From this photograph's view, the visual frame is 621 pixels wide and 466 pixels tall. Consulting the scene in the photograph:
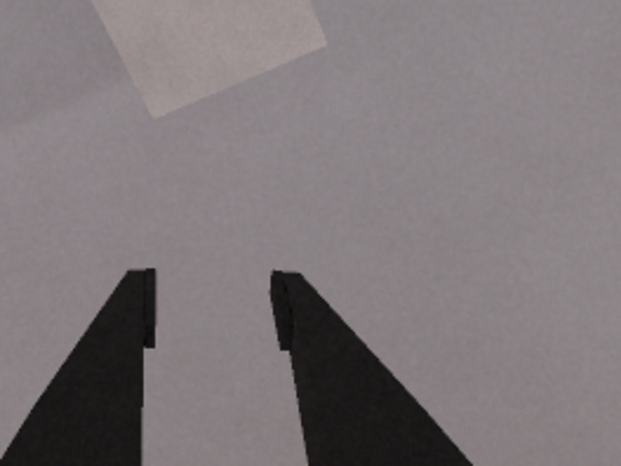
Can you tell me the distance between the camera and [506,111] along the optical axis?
0.386 meters

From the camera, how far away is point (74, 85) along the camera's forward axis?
13.77 inches

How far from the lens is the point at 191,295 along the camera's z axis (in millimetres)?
411

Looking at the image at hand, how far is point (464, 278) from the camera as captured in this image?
16.82 inches

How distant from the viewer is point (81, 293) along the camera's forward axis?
1.317 ft

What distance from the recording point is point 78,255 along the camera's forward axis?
39.1cm

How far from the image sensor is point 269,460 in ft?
1.541

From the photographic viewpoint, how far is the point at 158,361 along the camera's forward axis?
0.428m
